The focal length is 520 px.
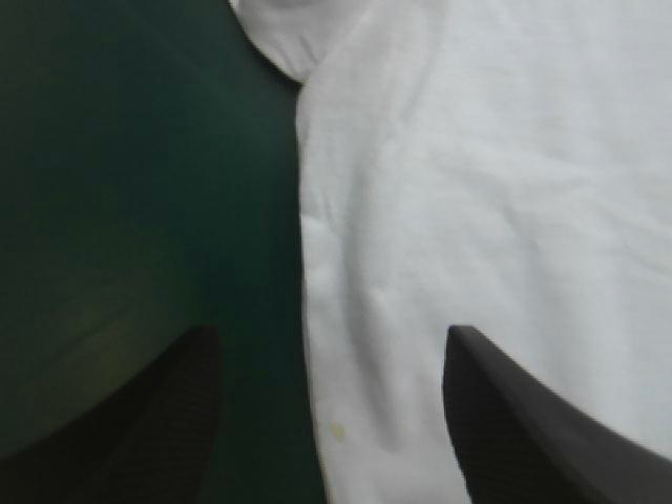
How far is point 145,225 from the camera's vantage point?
158 millimetres

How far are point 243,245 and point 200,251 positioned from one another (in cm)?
1.3

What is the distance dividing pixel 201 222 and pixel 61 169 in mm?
43

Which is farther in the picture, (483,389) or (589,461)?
(483,389)

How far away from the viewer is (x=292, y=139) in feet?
0.528

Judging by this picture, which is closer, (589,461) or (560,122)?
(589,461)

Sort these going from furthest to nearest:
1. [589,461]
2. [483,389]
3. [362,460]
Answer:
[362,460], [483,389], [589,461]

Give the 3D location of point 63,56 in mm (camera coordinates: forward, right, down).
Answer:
(156, -80, -51)

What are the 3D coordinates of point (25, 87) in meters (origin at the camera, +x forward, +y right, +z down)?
(0.156, -0.091, -0.041)

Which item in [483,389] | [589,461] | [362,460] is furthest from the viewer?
[362,460]

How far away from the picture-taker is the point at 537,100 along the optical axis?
160mm

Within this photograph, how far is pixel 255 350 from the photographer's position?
162mm

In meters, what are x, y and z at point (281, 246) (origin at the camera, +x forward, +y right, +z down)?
(0.162, -0.016, 0.006)

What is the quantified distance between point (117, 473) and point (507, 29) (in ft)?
0.507

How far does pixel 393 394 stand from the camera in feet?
0.487

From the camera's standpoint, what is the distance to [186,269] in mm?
159

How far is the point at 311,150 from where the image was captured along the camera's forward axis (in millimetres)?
157

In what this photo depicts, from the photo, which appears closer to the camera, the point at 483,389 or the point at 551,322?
the point at 483,389

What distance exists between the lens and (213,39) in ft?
0.513

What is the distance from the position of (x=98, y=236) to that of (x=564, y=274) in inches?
5.57

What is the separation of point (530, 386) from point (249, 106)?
111mm

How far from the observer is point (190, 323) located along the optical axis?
161 mm

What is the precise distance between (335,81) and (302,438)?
4.45 inches
